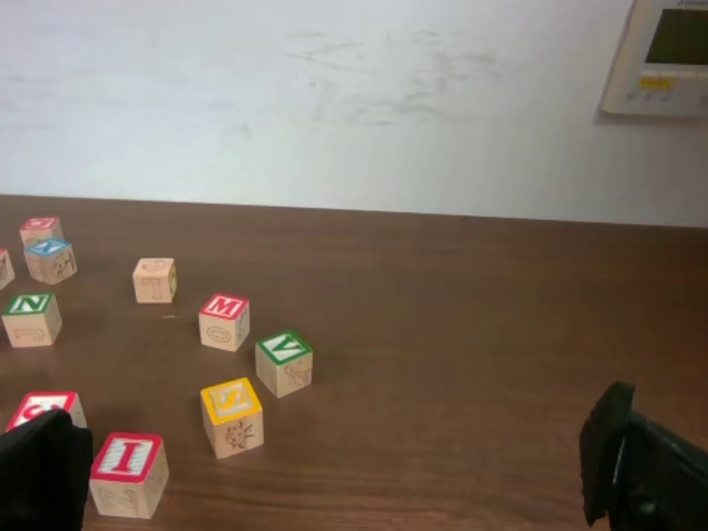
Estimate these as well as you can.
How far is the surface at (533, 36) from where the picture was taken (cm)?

Somewhere near 54.0 cm.

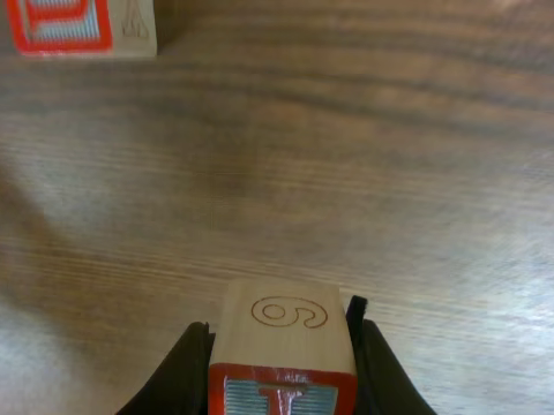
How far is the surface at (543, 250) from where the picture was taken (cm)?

Somewhere near 13.7 cm.

